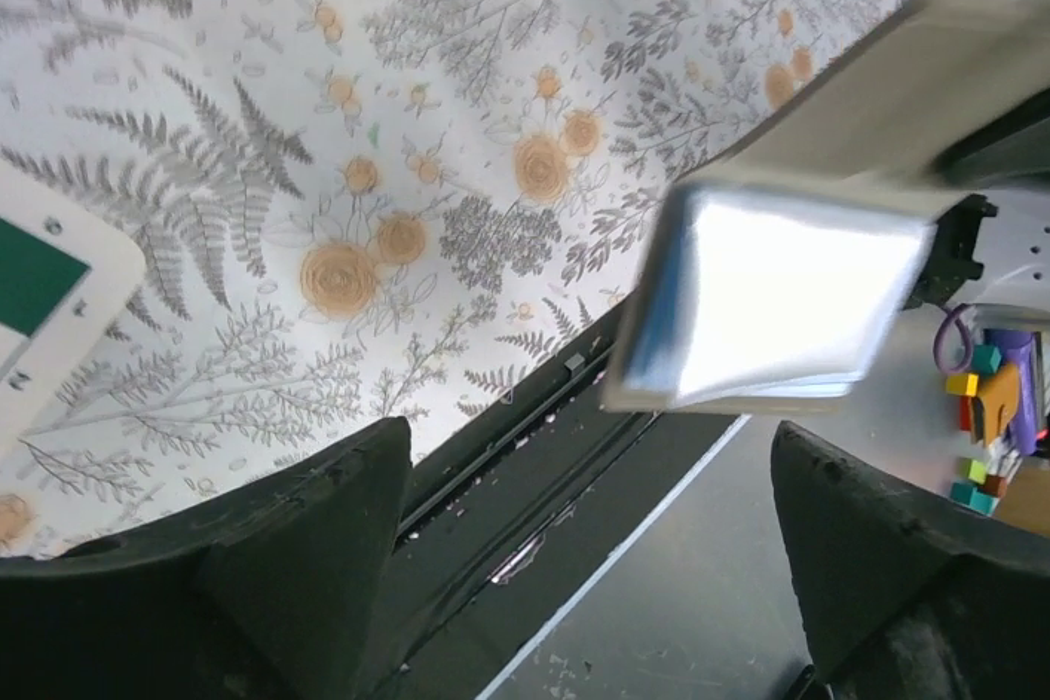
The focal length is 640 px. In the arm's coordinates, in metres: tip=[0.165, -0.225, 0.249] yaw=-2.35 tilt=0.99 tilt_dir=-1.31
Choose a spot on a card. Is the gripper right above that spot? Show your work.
Card: at (51, 262)
Where the gripper would land: (315, 361)
Gap right in the image ≈ -0.106 m
Gap up in the image ≈ 0.048 m
Image right, in the arm's axes = (cos(yaw), sin(yaw)) = (cos(-2.35), sin(-2.35)) = (-0.703, -0.711)
Image up, in the arm's axes = (-sin(yaw), cos(yaw)) = (0.711, -0.703)
Move = gap right × image right + gap up × image up = -0.106 × (-0.703, -0.711) + 0.048 × (0.711, -0.703) = (0.109, 0.042) m
Goal = tip + move = (0.165, -0.225) + (0.109, 0.042) = (0.274, -0.183) m
Length of the move = √(0.109² + 0.042²) = 0.117 m
Lined up (within 0.02 m)? 0.117 ≥ 0.02, so no
